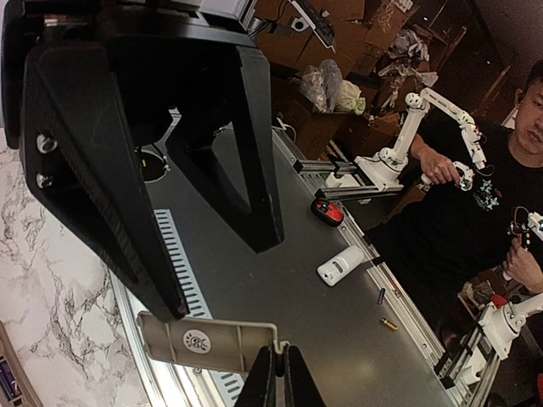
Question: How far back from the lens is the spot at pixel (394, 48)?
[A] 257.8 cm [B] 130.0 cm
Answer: A

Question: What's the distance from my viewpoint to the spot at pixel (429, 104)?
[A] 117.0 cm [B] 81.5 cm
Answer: B

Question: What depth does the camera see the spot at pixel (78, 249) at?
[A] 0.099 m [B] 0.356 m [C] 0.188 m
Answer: B

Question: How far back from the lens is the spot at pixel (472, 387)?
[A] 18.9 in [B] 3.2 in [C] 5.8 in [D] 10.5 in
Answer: A

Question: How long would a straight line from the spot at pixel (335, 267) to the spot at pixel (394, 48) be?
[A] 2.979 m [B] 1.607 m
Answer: A

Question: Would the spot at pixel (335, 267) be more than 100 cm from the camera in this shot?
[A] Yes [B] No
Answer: B

